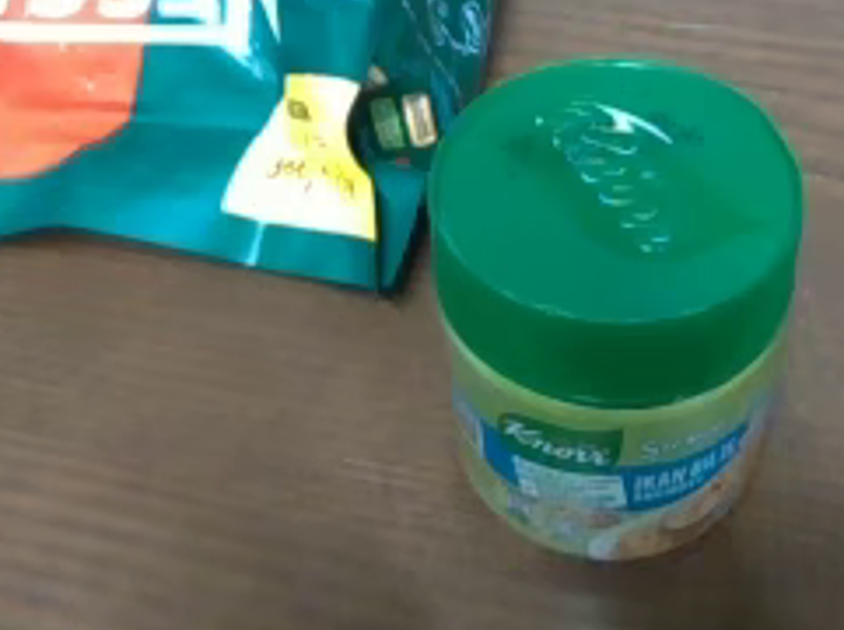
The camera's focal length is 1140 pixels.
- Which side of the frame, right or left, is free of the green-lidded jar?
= left
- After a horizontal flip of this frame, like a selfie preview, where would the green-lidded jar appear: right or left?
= left
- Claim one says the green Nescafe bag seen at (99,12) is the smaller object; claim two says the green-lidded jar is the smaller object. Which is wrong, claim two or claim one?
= claim one
